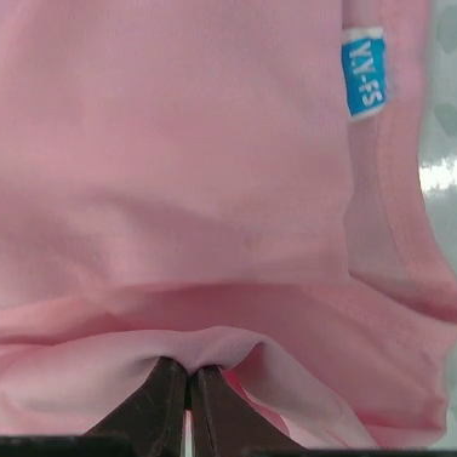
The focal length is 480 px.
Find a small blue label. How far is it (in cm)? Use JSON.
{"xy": [361, 43], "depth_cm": 13.7}
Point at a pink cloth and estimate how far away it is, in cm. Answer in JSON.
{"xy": [55, 194], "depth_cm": 17.1}
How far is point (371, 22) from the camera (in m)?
0.135
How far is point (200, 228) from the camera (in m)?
0.171
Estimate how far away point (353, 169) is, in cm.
15.6
